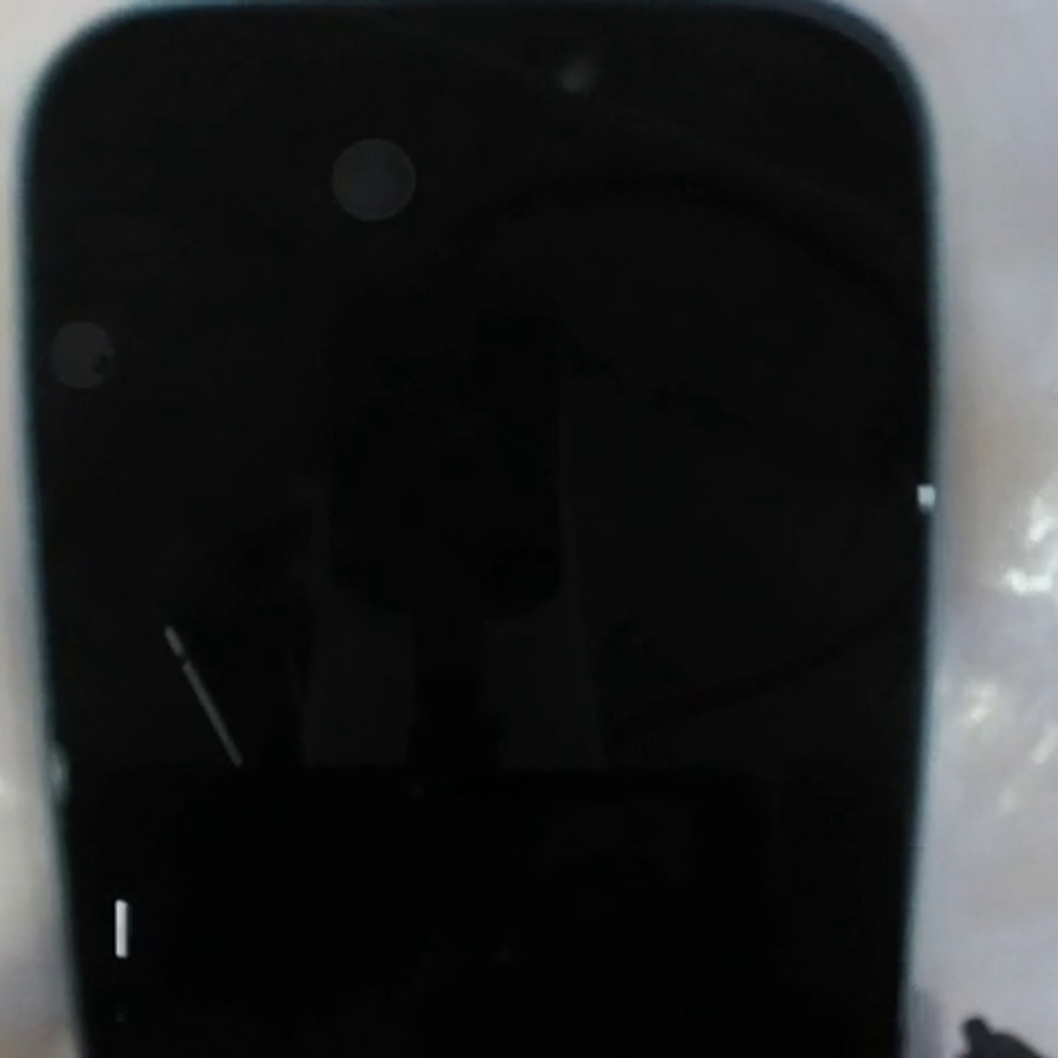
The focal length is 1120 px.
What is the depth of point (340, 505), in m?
0.089
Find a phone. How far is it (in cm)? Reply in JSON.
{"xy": [479, 342], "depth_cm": 8.8}
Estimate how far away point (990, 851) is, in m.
0.095
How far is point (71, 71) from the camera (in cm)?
8.7
